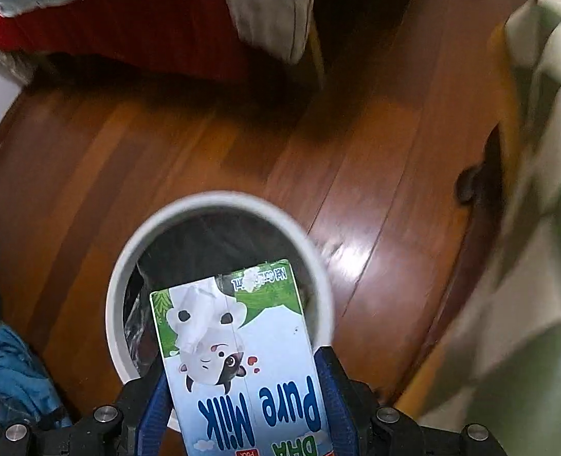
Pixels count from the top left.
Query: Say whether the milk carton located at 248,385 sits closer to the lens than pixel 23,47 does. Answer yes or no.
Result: Yes.
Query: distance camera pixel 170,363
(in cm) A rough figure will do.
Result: Roughly 9 cm.
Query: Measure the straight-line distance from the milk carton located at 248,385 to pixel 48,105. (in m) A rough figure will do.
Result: Roughly 1.47 m.
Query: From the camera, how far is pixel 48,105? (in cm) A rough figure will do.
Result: Roughly 102 cm.
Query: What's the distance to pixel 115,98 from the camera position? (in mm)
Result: Roughly 877 mm.
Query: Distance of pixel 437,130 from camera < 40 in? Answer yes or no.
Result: Yes.
